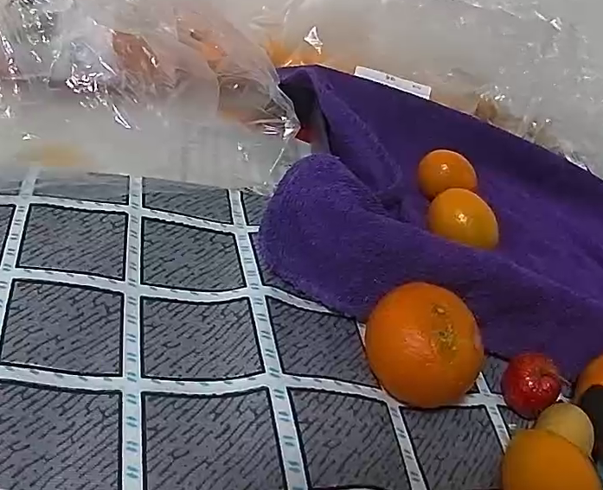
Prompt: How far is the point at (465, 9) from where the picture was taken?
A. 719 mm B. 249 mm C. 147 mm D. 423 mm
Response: D

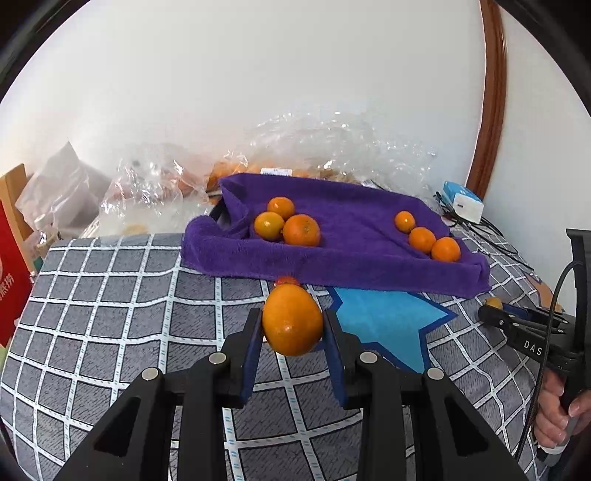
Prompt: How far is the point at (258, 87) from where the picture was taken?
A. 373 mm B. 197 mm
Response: A

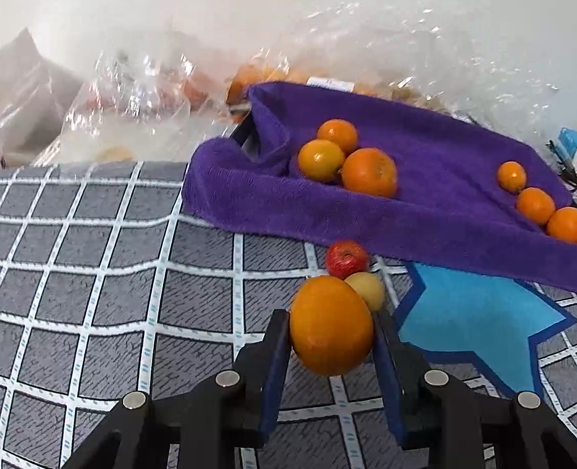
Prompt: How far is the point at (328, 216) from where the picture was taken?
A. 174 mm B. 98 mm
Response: A

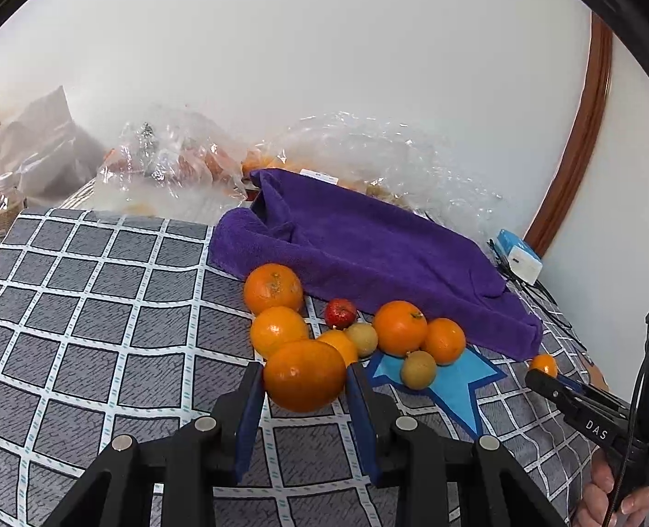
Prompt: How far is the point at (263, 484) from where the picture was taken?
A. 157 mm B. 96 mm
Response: B

